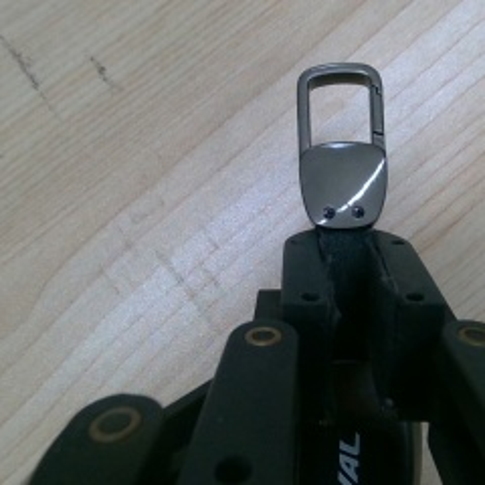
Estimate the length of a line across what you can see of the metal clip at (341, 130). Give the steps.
True span ≈ 3.6 cm
Opposite edges: (339, 63), (345, 227)
Span in pixels = √((345 - 339)² + (227 - 63)²) = 164 px
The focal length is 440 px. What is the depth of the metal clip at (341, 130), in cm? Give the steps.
Depth = focal length × true span / span in pixels = 440 × 3.6 / 164 = 9.7 cm
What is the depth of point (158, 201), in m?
0.144
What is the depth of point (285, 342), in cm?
7.3
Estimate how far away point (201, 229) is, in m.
0.143
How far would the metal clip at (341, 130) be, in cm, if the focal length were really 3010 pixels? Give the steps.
Depth = focal length × true span / span in pixels = 3010 × 3.6 / 164 = 66.1 cm
